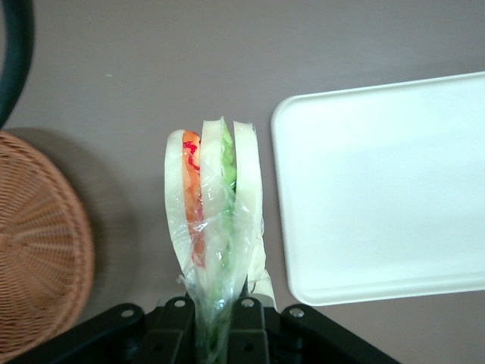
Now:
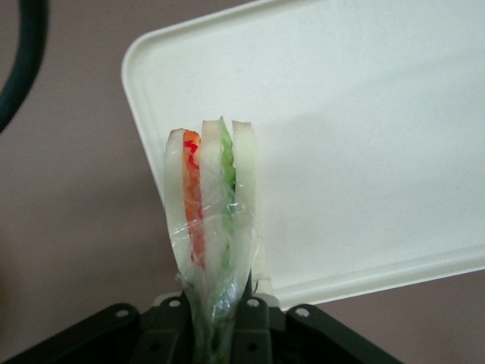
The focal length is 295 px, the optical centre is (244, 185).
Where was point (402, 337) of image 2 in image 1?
[440, 338]
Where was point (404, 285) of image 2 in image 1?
[446, 295]
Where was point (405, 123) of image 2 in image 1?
[459, 175]
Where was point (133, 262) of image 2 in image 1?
hidden
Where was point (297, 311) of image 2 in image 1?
on the gripper
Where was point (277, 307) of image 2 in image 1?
on the gripper
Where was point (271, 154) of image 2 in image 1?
[363, 184]
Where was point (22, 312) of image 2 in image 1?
[149, 280]
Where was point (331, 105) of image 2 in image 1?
[409, 156]
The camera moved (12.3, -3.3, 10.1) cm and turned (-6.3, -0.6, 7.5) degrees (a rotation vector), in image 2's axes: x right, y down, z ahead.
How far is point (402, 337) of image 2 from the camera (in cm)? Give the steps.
Same point in image 1: (440, 338)
Lens distortion: small
Corrected for the turn = (440, 338) rotated by (6.3, 0.6, -7.5) degrees = (451, 274)
Shift in y = 274 - 337 = -63 px
Pixels from centre = 274 - 185 = 89 px
Depth = (focal length × move down - pixels from centre × move ahead) / shift = (295 × (-3.3) - 89 × 10.1) / (-63) = (-973.5 - 898.9) / (-63) = -1872.4 / (-63) = 29.7 cm
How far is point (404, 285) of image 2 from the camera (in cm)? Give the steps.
Same point in image 1: (446, 295)
Lens distortion: small
Corrected for the turn = (446, 295) rotated by (6.3, 0.6, -7.5) degrees = (455, 234)
Shift in x = 455 - 404 = 51 px
Pixels from centre = 455 - 244 = 211 px
Depth = (focal length × move right - pixels from centre × move ahead) / shift = (295 × 12.3 - 211 × 10.1) / 51 = (3628.5 - 2131.1) / 51 = 1497.4 / 51 = 29.4 cm
